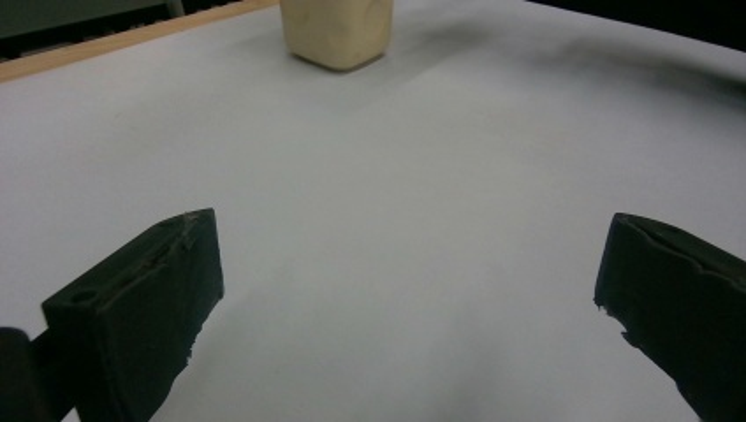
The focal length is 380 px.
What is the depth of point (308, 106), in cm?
30.1
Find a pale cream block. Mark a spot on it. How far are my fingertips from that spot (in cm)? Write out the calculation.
Where the fingertips would meet: at (405, 236), depth ≈ 11.4 cm
Pale cream block: at (338, 30), depth ≈ 31.6 cm
Ahead = object depth − fingertip depth = 31.6 − 11.4 = 20.2 cm
Right of the fingertips ≈ -3.8 cm
Down from the fingertips ≈ -15.7 cm
Distance = √(ahead² + right² + down²) = √(20.2² + (-3.8)² + (-15.7)²) = 25.9 cm
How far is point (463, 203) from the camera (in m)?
0.230
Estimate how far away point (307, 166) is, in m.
0.246
